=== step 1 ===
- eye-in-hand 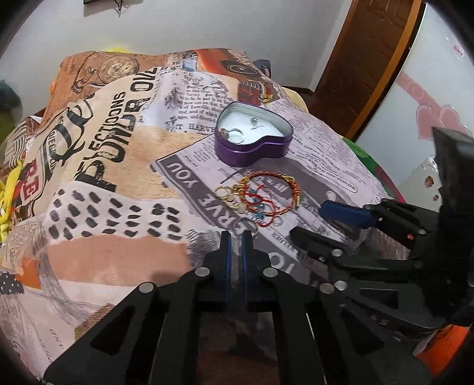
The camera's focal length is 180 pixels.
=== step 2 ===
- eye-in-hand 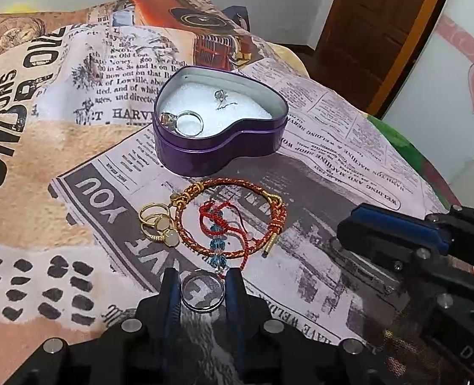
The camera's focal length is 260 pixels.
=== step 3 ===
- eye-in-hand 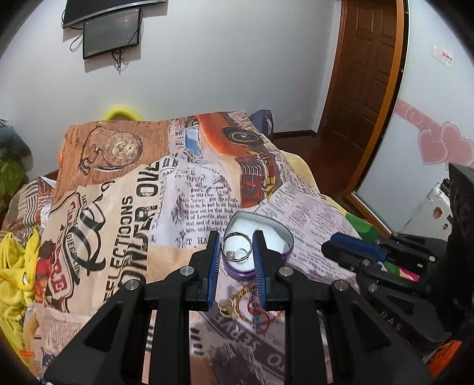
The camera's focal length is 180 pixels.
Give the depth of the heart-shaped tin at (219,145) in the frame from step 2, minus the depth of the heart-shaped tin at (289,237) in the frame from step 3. -3.2 in
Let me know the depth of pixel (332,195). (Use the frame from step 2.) 6.8 in
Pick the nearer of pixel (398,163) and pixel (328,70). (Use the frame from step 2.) pixel (398,163)
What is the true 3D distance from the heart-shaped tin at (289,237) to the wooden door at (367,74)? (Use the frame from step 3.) 74.8 in
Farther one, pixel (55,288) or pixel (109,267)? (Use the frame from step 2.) pixel (109,267)
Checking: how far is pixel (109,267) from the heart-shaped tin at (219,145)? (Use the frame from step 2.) 3.8 in
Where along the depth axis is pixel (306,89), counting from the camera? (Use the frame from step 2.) 10.8 in
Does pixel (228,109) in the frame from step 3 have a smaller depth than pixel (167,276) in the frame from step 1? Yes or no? no
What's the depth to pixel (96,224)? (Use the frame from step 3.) 9.4 in
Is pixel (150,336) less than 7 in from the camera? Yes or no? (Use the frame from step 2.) yes
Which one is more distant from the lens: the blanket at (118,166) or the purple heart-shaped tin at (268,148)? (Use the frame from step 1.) the purple heart-shaped tin
